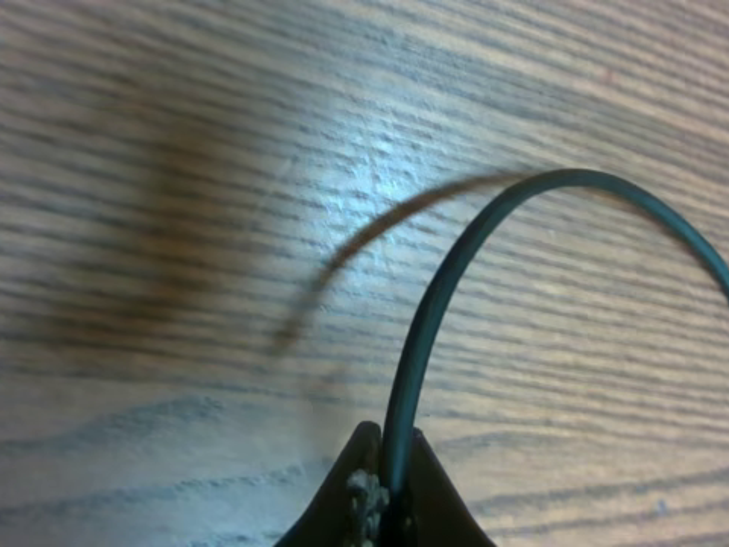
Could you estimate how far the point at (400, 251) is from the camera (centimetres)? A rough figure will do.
12 centimetres
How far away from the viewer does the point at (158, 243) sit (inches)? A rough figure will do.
4 inches
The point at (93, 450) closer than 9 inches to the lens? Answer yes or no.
yes
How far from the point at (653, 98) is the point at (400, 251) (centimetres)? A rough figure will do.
8 centimetres
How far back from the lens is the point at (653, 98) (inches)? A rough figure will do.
5 inches
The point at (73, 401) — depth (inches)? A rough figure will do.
4 inches
